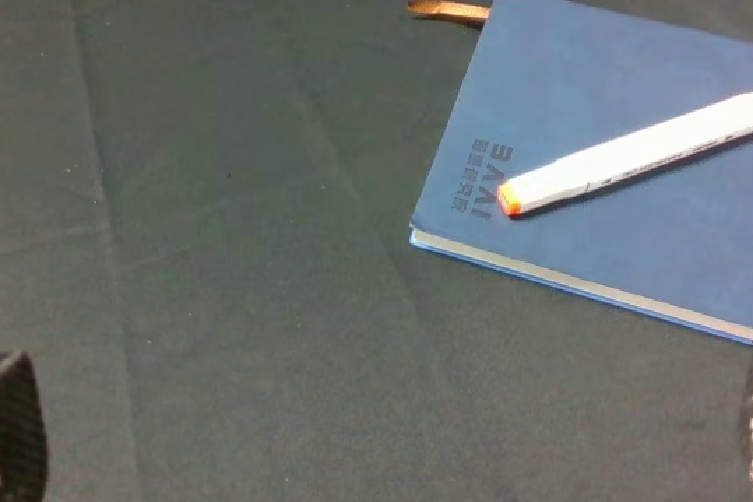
Q1. How far must the end effector move forward until its tips are level with the notebook at <657, 241>?
A1. 23.3 centimeters

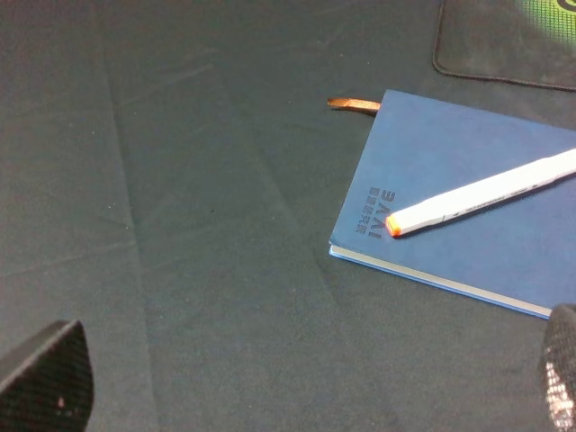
Q2. How far must the end effector move forward until its tips are level with the pen at <486, 193>?
A2. 25.7 centimeters

